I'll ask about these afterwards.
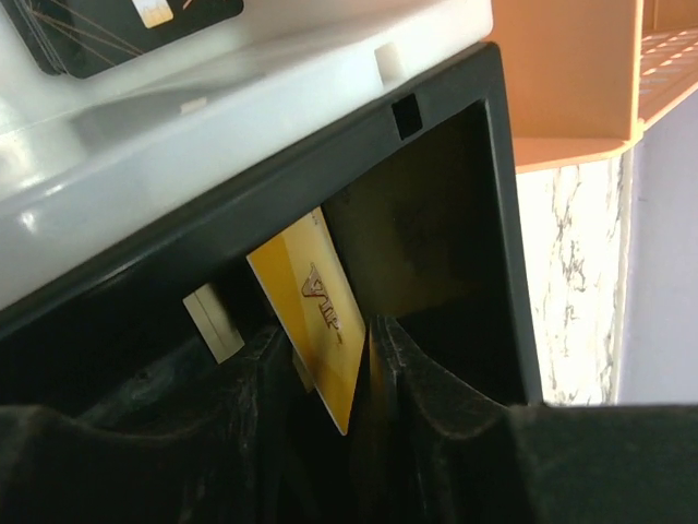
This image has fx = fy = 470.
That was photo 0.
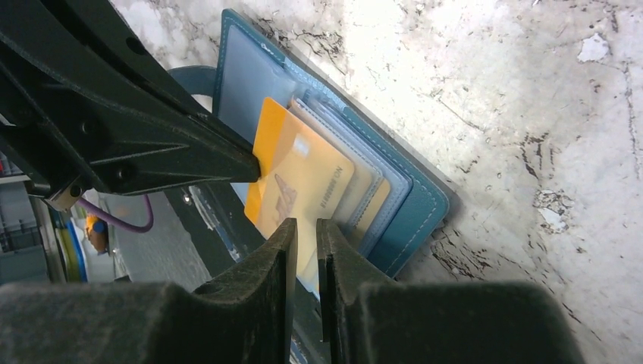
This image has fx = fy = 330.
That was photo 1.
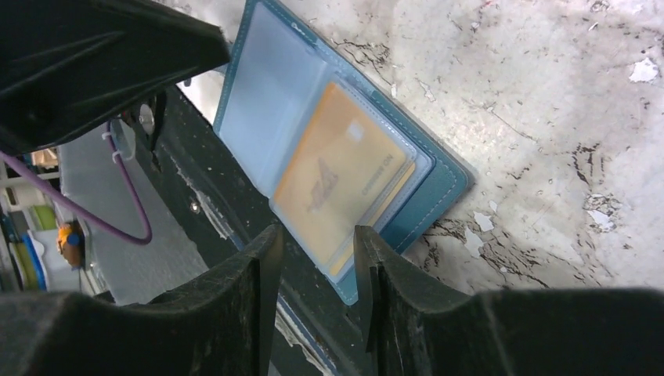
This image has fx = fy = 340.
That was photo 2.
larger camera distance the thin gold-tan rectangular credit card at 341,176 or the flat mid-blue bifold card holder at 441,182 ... The thin gold-tan rectangular credit card
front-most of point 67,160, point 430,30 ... Point 430,30
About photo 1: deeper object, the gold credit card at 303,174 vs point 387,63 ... The gold credit card at 303,174
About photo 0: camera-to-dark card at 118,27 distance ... 11.7 centimetres
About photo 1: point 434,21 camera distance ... 10.7 centimetres
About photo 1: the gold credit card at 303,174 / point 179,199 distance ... 21.9 centimetres
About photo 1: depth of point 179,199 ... 32.5 centimetres
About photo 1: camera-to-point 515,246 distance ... 10.3 centimetres
